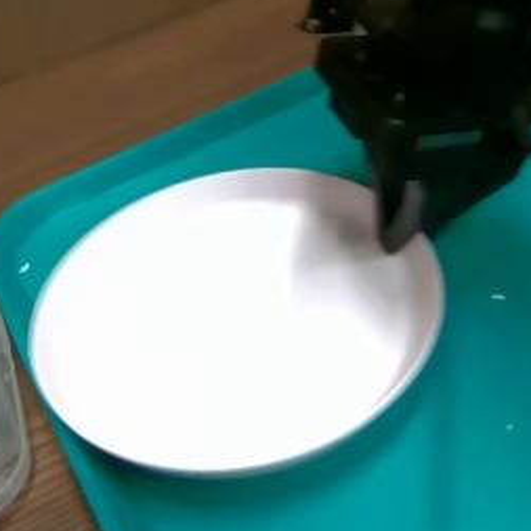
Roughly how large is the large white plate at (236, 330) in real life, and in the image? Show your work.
Physical size ~ 18.6 cm
Edge pixels: (32, 322), (439, 322)
Apparent size = 439 - 32 = 407 px
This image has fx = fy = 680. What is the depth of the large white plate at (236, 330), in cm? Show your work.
Depth = focal length * physical size / apparent size = 680 * 18.6 / 407 = 31.1 cm
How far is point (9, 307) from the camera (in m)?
0.347
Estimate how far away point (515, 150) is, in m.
0.274
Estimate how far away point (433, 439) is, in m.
0.262
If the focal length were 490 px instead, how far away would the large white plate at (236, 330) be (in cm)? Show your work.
Depth = focal length * physical size / apparent size = 490 * 18.6 / 407 = 22.4 cm
